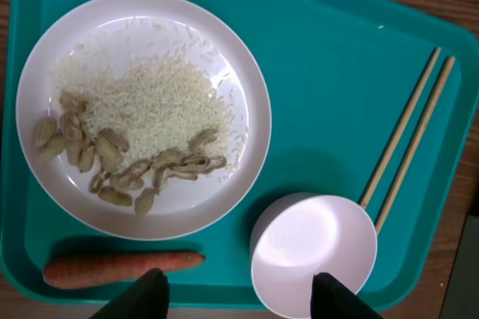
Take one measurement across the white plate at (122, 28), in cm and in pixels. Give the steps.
Physical size ≈ 18.5 cm
Opposite edges: (16, 119), (270, 119)
Apparent size = 270 - 16 = 254 px
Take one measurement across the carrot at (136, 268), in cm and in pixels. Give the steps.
Physical size ≈ 11.9 cm
Opposite edges: (43, 273), (194, 266)
Apparent size = √((194 - 43)² + (273 - 266)²) = 151 px
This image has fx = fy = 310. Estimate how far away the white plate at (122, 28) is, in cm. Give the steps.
Distance from the camera = focal length · physical size / apparent size = 310 · 18.5 / 254 = 22.6 cm
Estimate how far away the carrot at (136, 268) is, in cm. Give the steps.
Distance from the camera = focal length · physical size / apparent size = 310 · 11.9 / 151 = 24.4 cm
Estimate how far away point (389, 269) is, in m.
0.358
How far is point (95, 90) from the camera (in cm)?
23.0
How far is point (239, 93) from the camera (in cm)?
25.9
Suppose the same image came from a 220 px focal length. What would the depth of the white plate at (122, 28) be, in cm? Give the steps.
Distance from the camera = focal length · physical size / apparent size = 220 · 18.5 / 254 = 16.0 cm
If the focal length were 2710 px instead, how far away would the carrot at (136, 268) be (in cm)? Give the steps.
Distance from the camera = focal length · physical size / apparent size = 2710 · 11.9 / 151 = 213.6 cm
